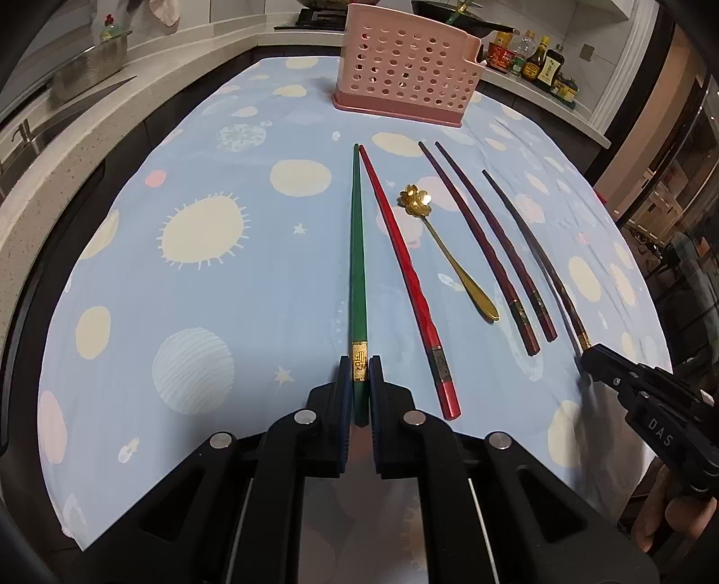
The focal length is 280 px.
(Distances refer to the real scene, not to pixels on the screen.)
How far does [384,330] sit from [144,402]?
137 millimetres

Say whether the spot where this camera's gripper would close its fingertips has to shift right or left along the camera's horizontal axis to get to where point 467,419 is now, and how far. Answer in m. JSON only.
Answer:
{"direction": "right", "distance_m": 0.057}

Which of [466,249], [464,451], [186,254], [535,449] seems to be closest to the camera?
[464,451]

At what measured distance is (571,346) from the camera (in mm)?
164

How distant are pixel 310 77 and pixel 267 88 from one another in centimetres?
8.2

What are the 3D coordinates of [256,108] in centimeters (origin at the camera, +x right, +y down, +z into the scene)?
(-12.2, -21.5, 25.7)

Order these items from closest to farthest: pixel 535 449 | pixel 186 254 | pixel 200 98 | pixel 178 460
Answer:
1. pixel 178 460
2. pixel 535 449
3. pixel 186 254
4. pixel 200 98

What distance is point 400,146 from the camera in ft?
0.84

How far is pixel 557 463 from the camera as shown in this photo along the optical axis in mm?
115

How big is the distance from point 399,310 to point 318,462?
10.5 cm

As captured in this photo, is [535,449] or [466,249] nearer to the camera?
[535,449]

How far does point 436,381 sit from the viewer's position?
13.6 centimetres

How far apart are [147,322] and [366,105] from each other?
32.6 centimetres

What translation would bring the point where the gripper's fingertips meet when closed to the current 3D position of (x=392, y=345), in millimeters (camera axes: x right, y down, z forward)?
(17, -6, 13)

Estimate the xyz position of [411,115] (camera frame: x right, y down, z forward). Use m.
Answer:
(0.067, -0.230, 0.305)

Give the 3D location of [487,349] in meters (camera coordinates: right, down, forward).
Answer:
(0.076, 0.035, 0.151)

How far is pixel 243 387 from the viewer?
11.9cm

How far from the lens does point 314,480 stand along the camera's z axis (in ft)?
0.33

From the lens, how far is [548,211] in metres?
0.26

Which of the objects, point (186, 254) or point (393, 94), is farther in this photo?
point (393, 94)

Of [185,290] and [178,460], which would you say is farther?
[185,290]

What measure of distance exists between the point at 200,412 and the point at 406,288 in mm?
133

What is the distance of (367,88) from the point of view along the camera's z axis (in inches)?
10.60

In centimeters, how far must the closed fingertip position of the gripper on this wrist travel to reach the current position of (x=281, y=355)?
3.9

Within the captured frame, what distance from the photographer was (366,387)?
0.12m

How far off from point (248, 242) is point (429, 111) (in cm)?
29.9

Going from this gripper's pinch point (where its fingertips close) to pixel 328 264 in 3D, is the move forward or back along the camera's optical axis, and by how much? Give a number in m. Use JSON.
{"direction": "forward", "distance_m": 0.033}
